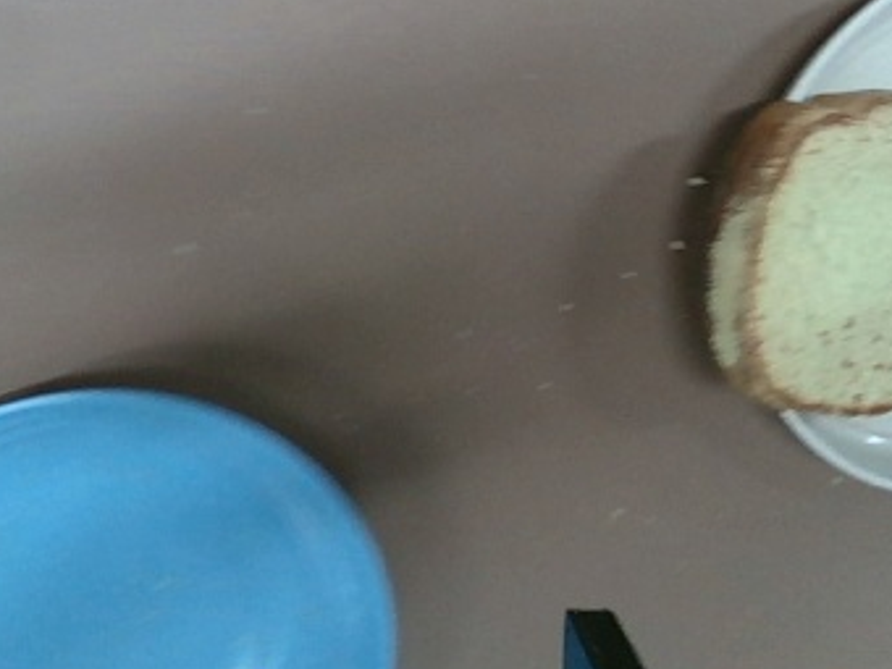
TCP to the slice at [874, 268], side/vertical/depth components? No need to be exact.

right: 190 mm, up: 40 mm, forward: 176 mm

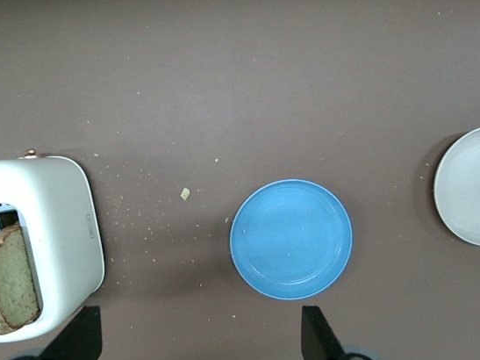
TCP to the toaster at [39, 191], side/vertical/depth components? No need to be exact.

left: 213 mm, up: 32 mm, forward: 246 mm

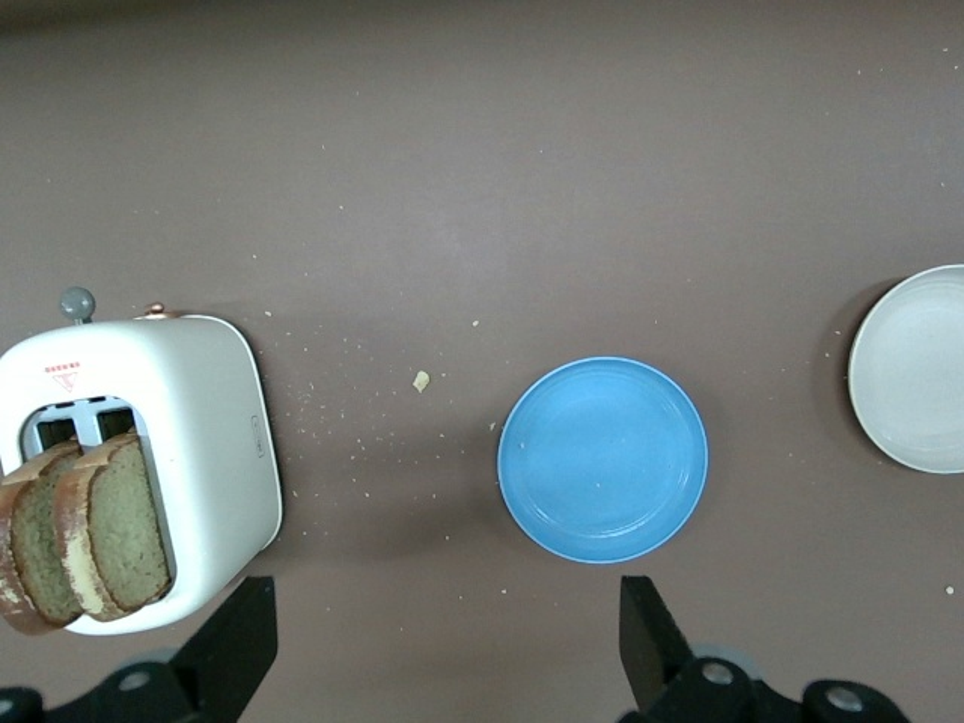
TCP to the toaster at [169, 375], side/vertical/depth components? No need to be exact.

left: 212 mm, up: 35 mm, forward: 245 mm

